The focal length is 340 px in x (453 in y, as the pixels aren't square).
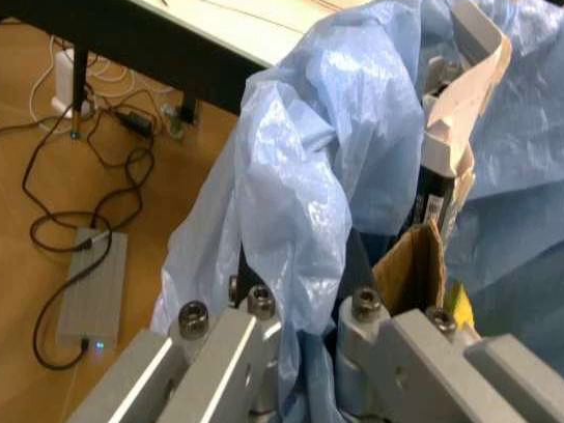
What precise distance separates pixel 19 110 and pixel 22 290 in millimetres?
534

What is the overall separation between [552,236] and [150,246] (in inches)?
39.72

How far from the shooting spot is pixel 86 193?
3.346 ft

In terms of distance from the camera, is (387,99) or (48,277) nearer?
(387,99)

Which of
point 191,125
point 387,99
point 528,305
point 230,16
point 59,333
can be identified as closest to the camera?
point 387,99

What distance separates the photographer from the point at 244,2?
0.261 meters

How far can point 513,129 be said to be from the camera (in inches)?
6.86

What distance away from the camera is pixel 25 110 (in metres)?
1.077

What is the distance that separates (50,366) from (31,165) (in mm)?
503

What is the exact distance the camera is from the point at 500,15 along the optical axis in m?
0.153

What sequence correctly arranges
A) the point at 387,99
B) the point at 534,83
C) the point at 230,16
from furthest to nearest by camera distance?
the point at 230,16 > the point at 534,83 > the point at 387,99

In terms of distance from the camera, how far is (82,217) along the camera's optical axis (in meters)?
0.968

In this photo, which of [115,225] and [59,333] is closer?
[59,333]

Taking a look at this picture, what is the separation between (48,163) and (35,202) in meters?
0.130

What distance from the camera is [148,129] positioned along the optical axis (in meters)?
1.267

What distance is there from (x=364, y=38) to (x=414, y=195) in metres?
0.049

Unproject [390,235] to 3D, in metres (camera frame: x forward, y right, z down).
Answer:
(0.145, 0.046, 0.008)

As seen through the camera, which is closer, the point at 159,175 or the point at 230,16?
the point at 230,16

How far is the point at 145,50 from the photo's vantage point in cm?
23.6

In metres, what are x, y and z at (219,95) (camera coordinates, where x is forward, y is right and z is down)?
(0.260, -0.049, -0.067)

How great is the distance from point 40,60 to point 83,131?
12.48 inches

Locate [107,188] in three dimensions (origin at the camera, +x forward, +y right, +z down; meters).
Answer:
(1.065, -0.569, -0.057)

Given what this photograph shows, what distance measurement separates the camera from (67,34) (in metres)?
0.231
